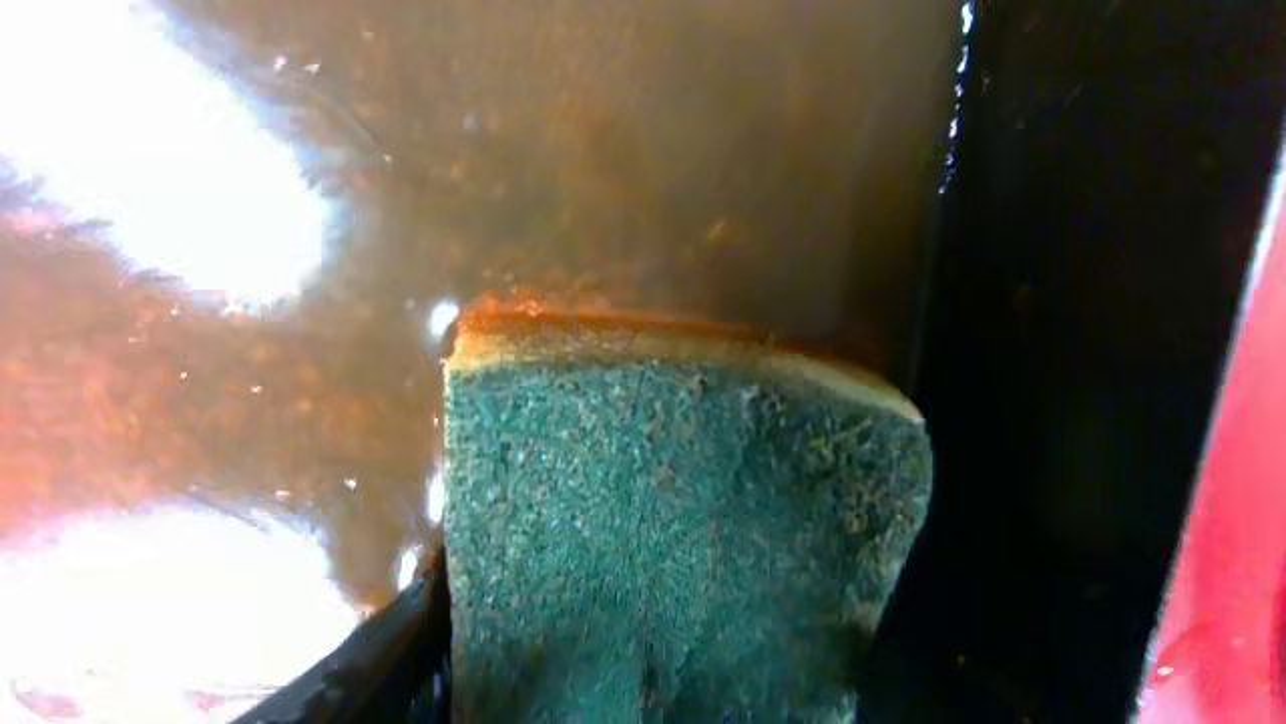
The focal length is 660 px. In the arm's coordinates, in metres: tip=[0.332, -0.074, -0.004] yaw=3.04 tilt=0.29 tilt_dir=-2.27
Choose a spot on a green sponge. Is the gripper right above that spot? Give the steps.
Green sponge: pixel (664, 525)
Going straight down, the gripper lands at: (639, 594)
Offset right in the image ≈ 0.000 m
Offset up in the image ≈ 0.020 m
Image right, in the arm's axes = (cos(yaw), sin(yaw)) = (cos(3.04), sin(3.04)) = (-0.995, 0.101)
Image up, in the arm's axes = (-sin(yaw), cos(yaw)) = (-0.101, -0.995)
Move = offset right × image right + offset up × image up = 0.000 × (-0.995, 0.101) + 0.020 × (-0.101, -0.995) = (-0.002, -0.020) m
Goal = tip + move = (0.332, -0.074) + (-0.002, -0.020) = (0.330, -0.094) m
Distance to move = √((-0.002)² + (-0.020)²) = 0.02010 m
Lined up (within 0.02 m)? 0.02010 ≥ 0.02, so no
